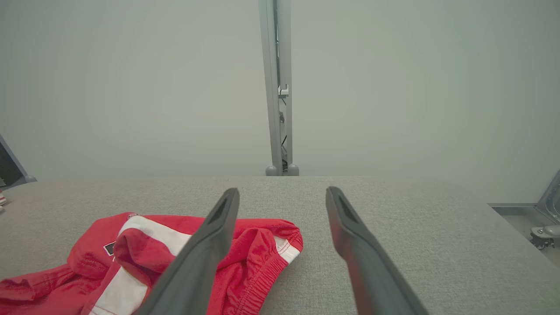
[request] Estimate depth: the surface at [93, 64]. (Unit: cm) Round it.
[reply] Maybe 62 centimeters.
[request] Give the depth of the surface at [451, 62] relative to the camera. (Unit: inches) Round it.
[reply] About 22 inches from the camera.
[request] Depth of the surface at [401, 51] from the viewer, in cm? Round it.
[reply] Maybe 57 centimeters.
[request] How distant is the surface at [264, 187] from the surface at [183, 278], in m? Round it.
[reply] Roughly 0.36 meters in a straight line.
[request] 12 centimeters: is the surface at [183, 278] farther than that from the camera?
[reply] no
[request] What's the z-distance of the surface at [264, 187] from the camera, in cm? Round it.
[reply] That's 42 centimeters.
